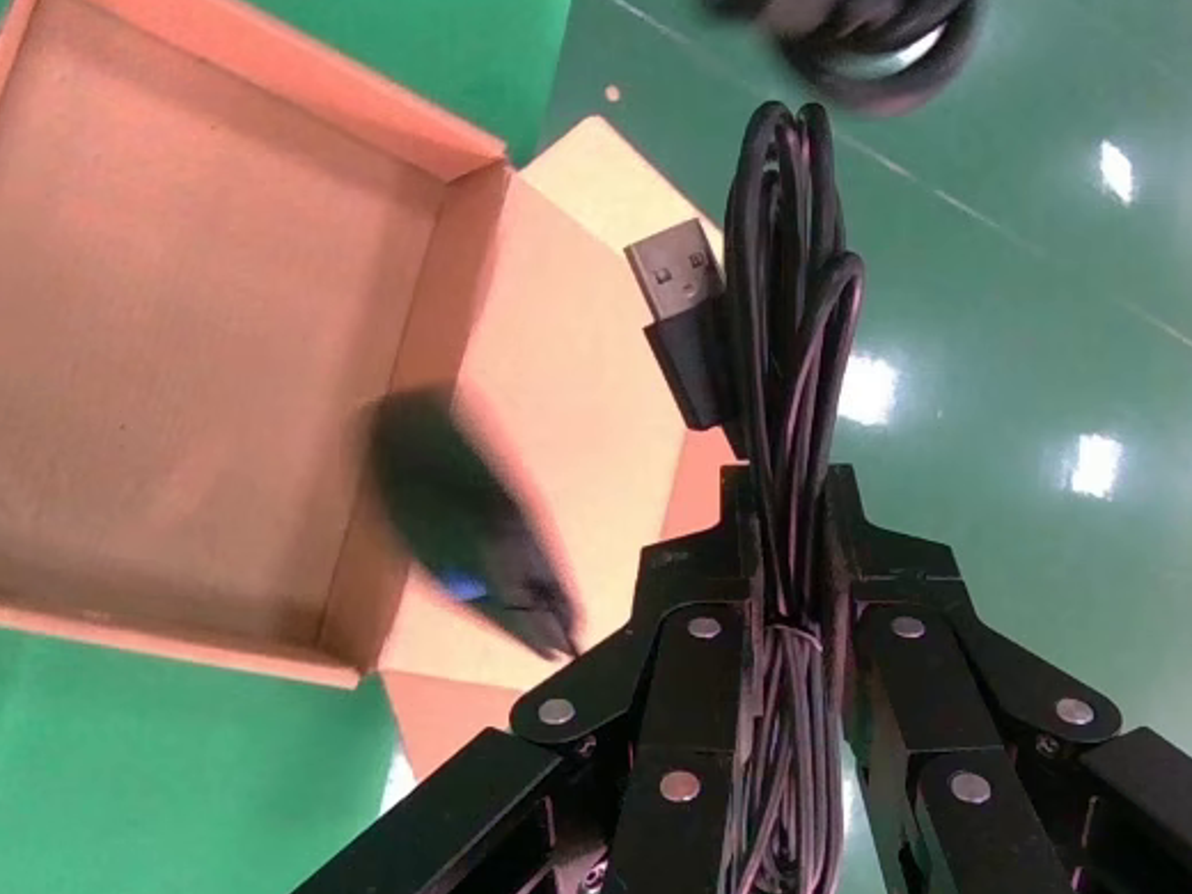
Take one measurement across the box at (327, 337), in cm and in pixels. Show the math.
Actual size ≈ 23.5 cm
Endpoints: (209, 664), (415, 97)
Size in the image = √((415 − 209)² + (664 − 97)²) = 603 px
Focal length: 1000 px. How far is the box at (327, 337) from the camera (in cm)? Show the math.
Distance from the camera = focal length × actual size ÷ size in the image = 1000 × 23.5 ÷ 603 = 39.0 cm
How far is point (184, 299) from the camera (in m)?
0.386
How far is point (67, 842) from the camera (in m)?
0.364
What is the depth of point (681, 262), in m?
0.150
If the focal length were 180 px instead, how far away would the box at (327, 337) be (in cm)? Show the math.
Distance from the camera = focal length × actual size ÷ size in the image = 180 × 23.5 ÷ 603 = 7.0 cm
